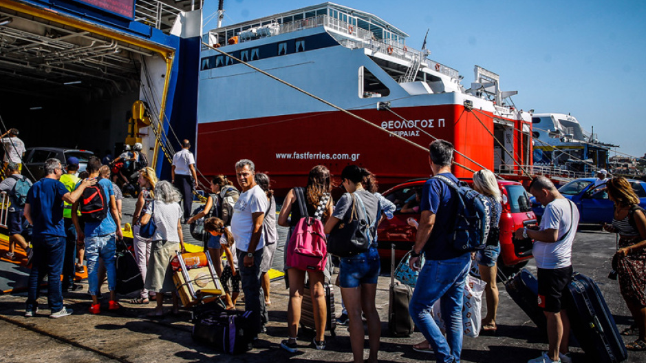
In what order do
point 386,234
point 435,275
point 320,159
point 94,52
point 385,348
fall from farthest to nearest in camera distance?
point 320,159 → point 94,52 → point 386,234 → point 385,348 → point 435,275

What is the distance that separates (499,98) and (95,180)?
50.8ft

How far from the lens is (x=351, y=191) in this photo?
12.2 ft

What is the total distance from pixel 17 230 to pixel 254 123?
39.3 feet

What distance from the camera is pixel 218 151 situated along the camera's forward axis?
1918cm

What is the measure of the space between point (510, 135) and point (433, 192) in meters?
14.4

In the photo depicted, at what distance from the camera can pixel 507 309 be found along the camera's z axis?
5309 mm

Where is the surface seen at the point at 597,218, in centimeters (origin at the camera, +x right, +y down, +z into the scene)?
(678, 91, 1199)

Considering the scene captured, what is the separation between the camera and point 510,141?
53.8ft

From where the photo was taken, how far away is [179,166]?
30.7 feet

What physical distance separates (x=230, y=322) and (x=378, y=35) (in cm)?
1903

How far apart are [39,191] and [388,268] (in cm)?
487

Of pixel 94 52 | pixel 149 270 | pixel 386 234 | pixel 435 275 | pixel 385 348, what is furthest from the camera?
pixel 94 52

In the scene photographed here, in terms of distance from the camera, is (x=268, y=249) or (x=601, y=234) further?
(x=601, y=234)

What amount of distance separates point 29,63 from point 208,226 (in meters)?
11.3

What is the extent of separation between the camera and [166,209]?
16.2 ft

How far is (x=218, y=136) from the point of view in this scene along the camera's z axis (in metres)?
19.2

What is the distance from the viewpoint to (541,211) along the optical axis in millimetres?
11862

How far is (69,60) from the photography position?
40.1 ft

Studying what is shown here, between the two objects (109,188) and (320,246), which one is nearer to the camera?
(320,246)

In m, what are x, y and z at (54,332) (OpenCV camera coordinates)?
(-2.46, 1.38, 4.27)

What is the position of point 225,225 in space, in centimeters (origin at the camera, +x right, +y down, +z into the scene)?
(-112, 50, 536)

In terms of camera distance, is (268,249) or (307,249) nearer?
(307,249)
